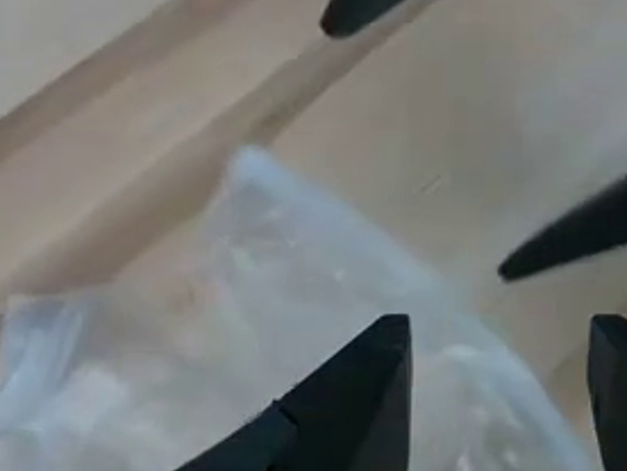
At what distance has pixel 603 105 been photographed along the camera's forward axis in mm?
211

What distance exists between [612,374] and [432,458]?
0.10m

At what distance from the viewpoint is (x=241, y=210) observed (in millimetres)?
210

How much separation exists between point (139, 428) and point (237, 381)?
2.6cm

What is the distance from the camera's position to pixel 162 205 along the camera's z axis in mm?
213

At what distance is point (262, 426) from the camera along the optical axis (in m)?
0.07

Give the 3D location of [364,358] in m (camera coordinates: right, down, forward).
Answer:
(0.006, 0.015, 0.088)

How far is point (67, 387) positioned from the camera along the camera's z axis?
0.647 ft

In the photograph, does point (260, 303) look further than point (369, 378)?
Yes

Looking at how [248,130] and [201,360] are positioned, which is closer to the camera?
[201,360]

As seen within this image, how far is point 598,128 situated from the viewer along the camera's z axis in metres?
0.21

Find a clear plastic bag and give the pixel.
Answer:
[226, 372]

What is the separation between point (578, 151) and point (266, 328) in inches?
4.01

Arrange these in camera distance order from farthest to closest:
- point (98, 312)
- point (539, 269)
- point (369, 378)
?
1. point (98, 312)
2. point (539, 269)
3. point (369, 378)

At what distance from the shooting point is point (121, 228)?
21.2 cm

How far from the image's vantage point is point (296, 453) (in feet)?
0.21

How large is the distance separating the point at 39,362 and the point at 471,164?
0.13 m

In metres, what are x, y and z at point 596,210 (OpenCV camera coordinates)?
(0.054, -0.005, 0.134)
